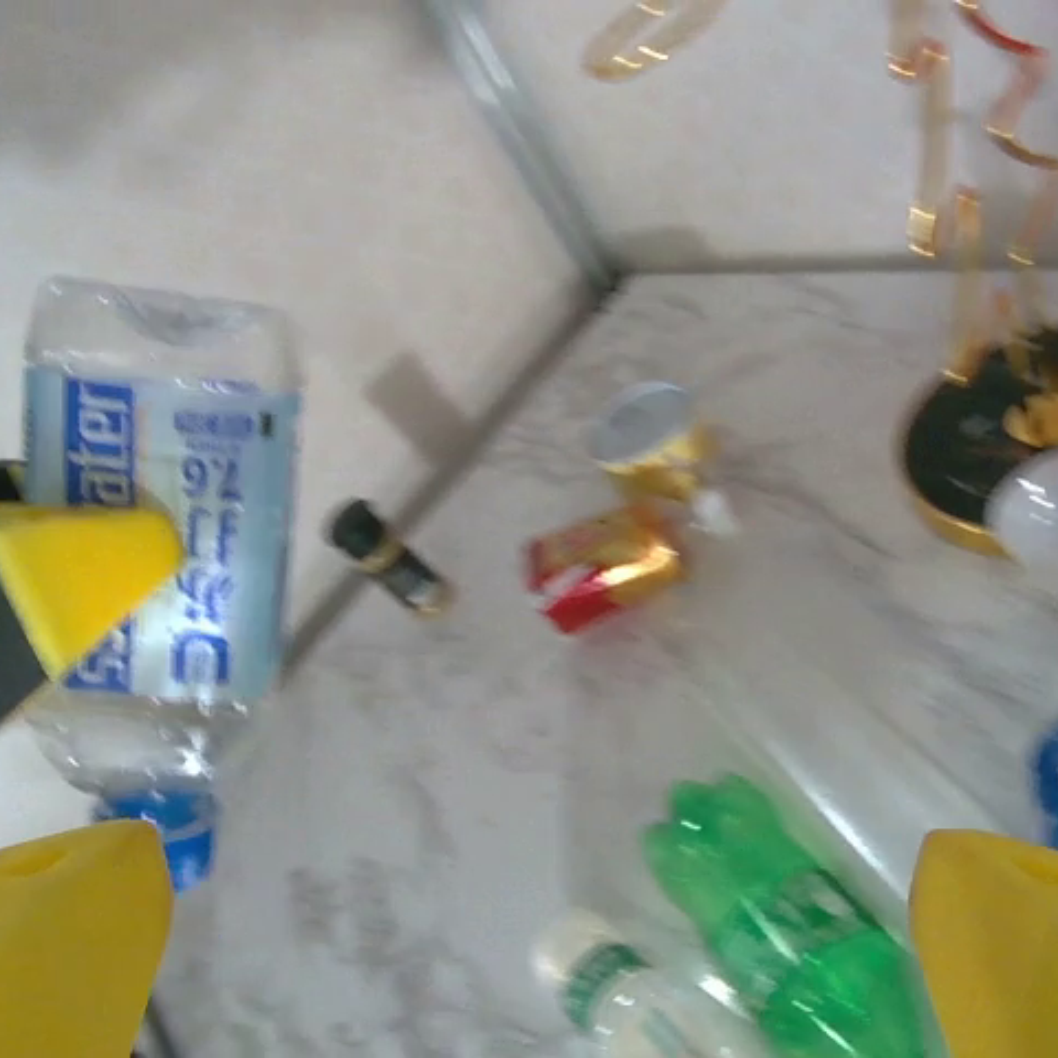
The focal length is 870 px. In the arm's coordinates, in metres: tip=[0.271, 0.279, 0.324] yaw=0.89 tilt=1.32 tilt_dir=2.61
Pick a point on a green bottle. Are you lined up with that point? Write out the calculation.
Green bottle: pixel (816, 970)
Spot straight below the gripper: below the image
Error right in the image ≈ -0.033 m
Error up in the image ≈ 0.083 m
Image right, in the arm's axes = (cos(yaw), sin(yaw)) = (cos(0.89), sin(0.89)) = (0.629, 0.777)
Image up, in the arm's axes = (-sin(yaw), cos(yaw)) = (-0.777, 0.629)
Move = error right * image right + error up * image up = -0.033 * (0.629, 0.777) + 0.083 * (-0.777, 0.629) = (-0.085, 0.027) m
New position = tip + move = (0.271, 0.279) + (-0.085, 0.027) = (0.186, 0.306) m
Distance to move = sqrt((-0.085)^2 + 0.027^2) = 0.089 m
Lined up (within 0.02 m)? 0.089 >= 0.02, so no
